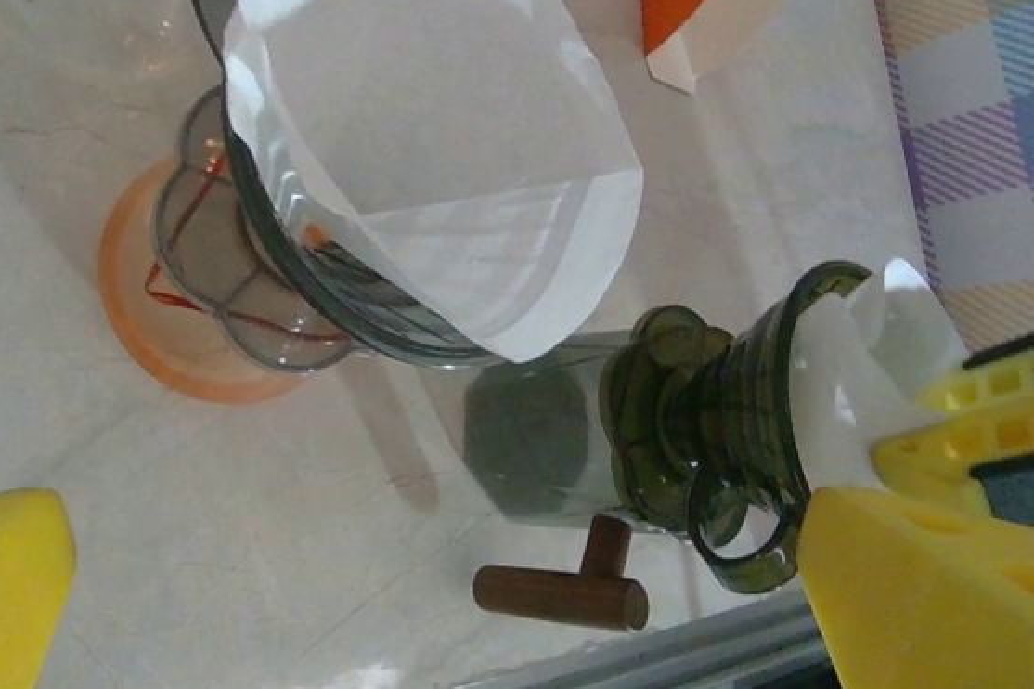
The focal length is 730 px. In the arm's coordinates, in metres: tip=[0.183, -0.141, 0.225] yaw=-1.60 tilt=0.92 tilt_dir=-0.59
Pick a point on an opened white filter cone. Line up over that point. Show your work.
Opened white filter cone: at (422, 119)
Spot straight below the gripper: (89, 488)
Gap right in the image ≈ 0.047 m
Gap up in the image ≈ 0.100 m
Image right, in the arm's axes = (cos(yaw), sin(yaw)) = (cos(-1.60), sin(-1.60)) = (-0.029, -1.000)
Image up, in the arm's axes = (-sin(yaw), cos(yaw)) = (1.000, -0.029)
Move = gap right × image right + gap up × image up = 0.047 × (-0.029, -1.000) + 0.100 × (1.000, -0.029) = (0.099, -0.050) m
Goal = tip + move = (0.183, -0.141) + (0.099, -0.050) = (0.282, -0.191) m
Length of the move = √(0.099² + (-0.050)²) = 0.111 m
Lined up before moving (within 0.02 m)? 0.111 ≥ 0.02, so no
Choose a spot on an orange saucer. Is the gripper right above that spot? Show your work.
Orange saucer: at (164, 342)
Spot straight below the gripper: (89, 488)
Gap right in the image ≈ 0.020 m
Gap up in the image ≈ 0.055 m
Image right, in the arm's axes = (cos(yaw), sin(yaw)) = (cos(-1.60), sin(-1.60)) = (-0.029, -1.000)
Image up, in the arm's axes = (-sin(yaw), cos(yaw)) = (1.000, -0.029)
Move = gap right × image right + gap up × image up = 0.020 × (-0.029, -1.000) + 0.055 × (1.000, -0.029) = (0.054, -0.022) m
Goal = tip + move = (0.183, -0.141) + (0.054, -0.022) = (0.237, -0.163) m
Length of the move = √(0.054² + (-0.022)²) = 0.058 m
Lined up (within 0.02 m)? 0.058 ≥ 0.02, so no
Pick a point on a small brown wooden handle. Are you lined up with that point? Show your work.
Small brown wooden handle: at (561, 597)
Spot straight below the gripper: (89, 488)
Gap right in the image ≈ 0.163 m
Gap up in the image ≈ -0.042 m
Image right, in the arm's axes = (cos(yaw), sin(yaw)) = (cos(-1.60), sin(-1.60)) = (-0.029, -1.000)
Image up, in the arm's axes = (-sin(yaw), cos(yaw)) = (1.000, -0.029)
Move = gap right × image right + gap up × image up = 0.163 × (-0.029, -1.000) + (-0.042) × (1.000, -0.029) = (-0.047, -0.162) m
Goal = tip + move = (0.183, -0.141) + (-0.047, -0.162) = (0.136, -0.303) m
Length of the move = √((-0.047)² + (-0.162)²) = 0.169 m
Lined up (within 0.02 m)? 0.169 ≥ 0.02, so no
